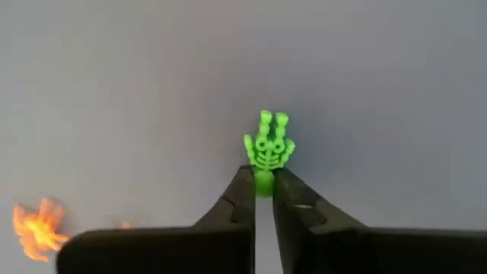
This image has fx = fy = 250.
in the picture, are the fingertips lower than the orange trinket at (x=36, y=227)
No.

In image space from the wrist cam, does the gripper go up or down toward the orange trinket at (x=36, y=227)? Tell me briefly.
Should be down.

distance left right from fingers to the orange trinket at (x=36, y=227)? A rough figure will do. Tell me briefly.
About 0.13 m left, I think.

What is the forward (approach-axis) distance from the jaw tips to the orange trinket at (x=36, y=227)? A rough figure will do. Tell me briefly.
0.02 m more.

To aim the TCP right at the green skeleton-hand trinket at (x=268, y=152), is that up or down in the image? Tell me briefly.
Up.

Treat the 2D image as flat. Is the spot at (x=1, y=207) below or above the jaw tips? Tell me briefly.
In the 2D image, the spot at (x=1, y=207) is below the jaw tips.

